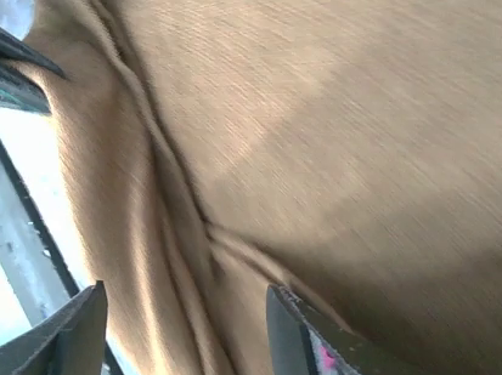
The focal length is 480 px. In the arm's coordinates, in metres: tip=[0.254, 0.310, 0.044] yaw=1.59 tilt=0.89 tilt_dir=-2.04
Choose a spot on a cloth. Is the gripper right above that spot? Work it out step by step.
Cloth: at (342, 120)
Going straight down, the gripper lands at: (252, 262)
Offset right in the picture ~ 0.025 m
Offset up in the picture ~ 0.055 m
Picture right, in the arm's axes = (cos(yaw), sin(yaw)) = (cos(1.59), sin(1.59)) = (-0.019, 1.000)
Picture up, in the arm's axes = (-sin(yaw), cos(yaw)) = (-1.000, -0.019)
Move = offset right * picture right + offset up * picture up = 0.025 * (-0.019, 1.000) + 0.055 * (-1.000, -0.019) = (-0.055, 0.024) m
Goal = tip + move = (0.254, 0.310) + (-0.055, 0.024) = (0.199, 0.334) m
Length of the move = sqrt((-0.055)**2 + 0.024**2) = 0.060 m
Lined up (within 0.02 m)? 0.060 >= 0.02, so no
